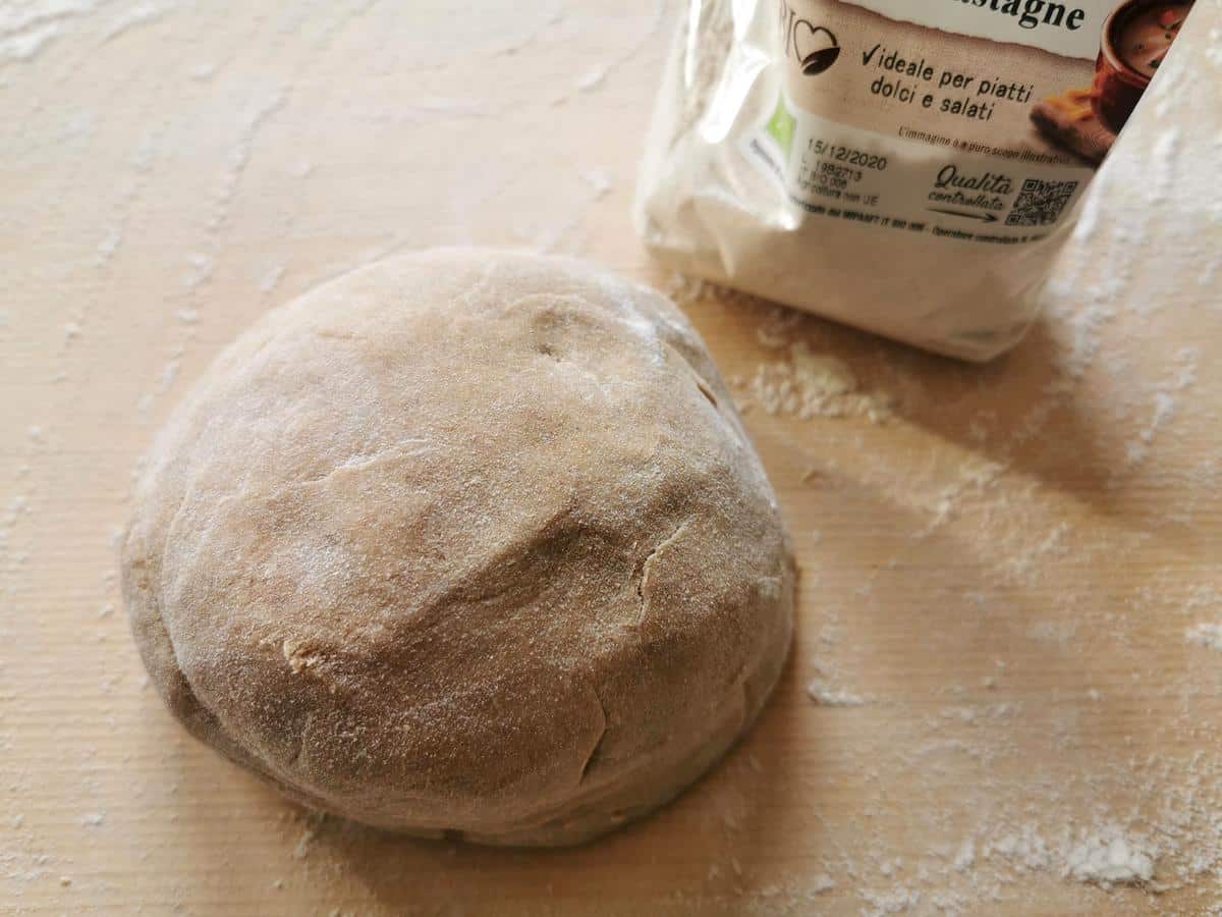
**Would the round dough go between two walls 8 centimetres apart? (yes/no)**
no

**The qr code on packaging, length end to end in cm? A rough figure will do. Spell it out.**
two centimetres

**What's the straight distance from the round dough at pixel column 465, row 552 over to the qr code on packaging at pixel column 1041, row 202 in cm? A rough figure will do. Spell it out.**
sixteen centimetres

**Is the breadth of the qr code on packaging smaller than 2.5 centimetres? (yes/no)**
yes

